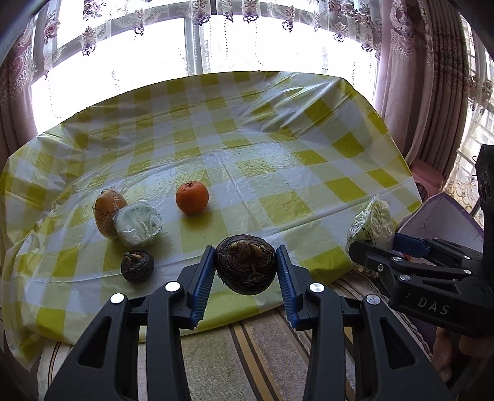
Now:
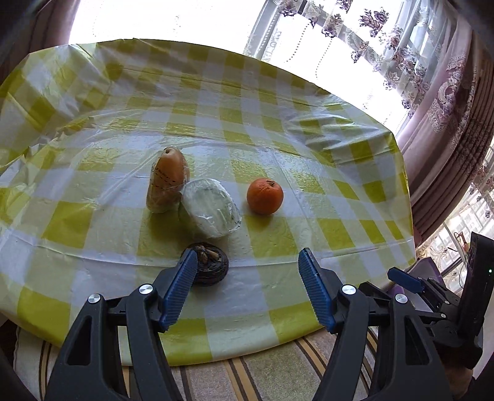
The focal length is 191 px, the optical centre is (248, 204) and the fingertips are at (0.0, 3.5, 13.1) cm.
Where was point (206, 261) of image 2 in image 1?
[131, 263]
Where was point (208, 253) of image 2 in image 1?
[132, 256]
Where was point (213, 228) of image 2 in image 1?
[136, 237]
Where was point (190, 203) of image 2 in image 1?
[120, 224]
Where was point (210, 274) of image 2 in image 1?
[134, 271]
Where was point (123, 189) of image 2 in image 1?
[95, 230]
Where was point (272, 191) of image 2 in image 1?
[188, 191]
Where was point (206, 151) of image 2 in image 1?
[155, 178]
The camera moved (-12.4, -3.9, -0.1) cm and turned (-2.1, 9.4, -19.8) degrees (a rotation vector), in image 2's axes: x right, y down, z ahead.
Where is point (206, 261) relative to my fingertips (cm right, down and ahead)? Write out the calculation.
In image 1: (131, 263)
Lens distortion: too large to triangulate
Depth: about 14.3 cm
Right of the camera: about -3.3 cm
Down from the camera: about 4.5 cm
From the fingertips = (right, down, depth) - fingertips = (-3.3, 4.5, 14.3) - (0.0, 3.5, 13.1) = (-3.3, 1.0, 1.2) cm
Would the fingertips close on that exact spot? maybe
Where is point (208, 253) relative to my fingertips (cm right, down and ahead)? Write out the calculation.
In image 1: (132, 256)
Lens distortion: too large to triangulate
Depth: about 14.6 cm
Right of the camera = (x - centre x) * depth / focal length = (208 - 248) * 14.6 / 191 = -3.1 cm
Down from the camera = (y - centre y) * depth / focal length = (253 - 204) * 14.6 / 191 = 3.7 cm
From the fingertips = (right, down, depth) - fingertips = (-3.1, 3.7, 14.6) - (0.0, 3.5, 13.1) = (-3.1, 0.2, 1.5) cm
Would the fingertips close on that exact spot? maybe
